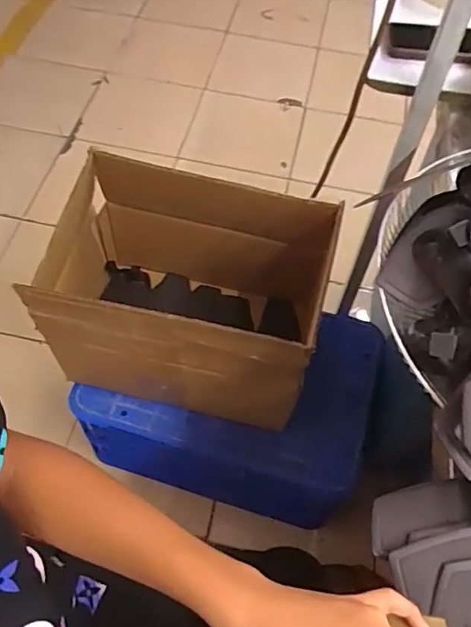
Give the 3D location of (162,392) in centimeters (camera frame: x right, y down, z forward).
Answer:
(-13.9, 15.2, 100.2)

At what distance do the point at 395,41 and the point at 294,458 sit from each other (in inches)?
28.97

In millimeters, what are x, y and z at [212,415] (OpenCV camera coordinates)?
(-45, 201, 1031)

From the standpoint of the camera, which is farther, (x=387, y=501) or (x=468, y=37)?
(x=468, y=37)

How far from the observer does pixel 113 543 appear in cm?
39.0

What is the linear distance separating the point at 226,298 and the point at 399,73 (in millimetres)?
566

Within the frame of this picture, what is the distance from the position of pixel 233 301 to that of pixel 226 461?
1.146ft

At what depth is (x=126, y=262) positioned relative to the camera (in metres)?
1.173

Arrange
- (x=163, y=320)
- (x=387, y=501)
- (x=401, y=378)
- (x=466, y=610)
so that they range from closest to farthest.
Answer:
1. (x=466, y=610)
2. (x=387, y=501)
3. (x=163, y=320)
4. (x=401, y=378)

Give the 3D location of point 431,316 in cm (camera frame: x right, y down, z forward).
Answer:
(18.4, 0.3, 49.7)

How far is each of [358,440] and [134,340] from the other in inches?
18.30

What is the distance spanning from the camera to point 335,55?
2164 mm

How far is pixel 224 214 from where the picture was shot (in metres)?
0.995

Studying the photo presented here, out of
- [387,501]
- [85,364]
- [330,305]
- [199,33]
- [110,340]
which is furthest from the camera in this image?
[199,33]

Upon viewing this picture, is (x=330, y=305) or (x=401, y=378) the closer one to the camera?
(x=401, y=378)

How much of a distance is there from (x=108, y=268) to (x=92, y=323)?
38.3 cm

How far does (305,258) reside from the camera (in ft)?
3.380

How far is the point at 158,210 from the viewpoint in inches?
41.15

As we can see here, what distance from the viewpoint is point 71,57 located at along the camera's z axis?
2218 mm

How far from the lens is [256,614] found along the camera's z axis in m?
0.348

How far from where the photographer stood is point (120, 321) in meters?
0.785

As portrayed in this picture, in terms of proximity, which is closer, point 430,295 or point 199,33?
point 430,295

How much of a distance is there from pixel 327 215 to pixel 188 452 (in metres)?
0.531
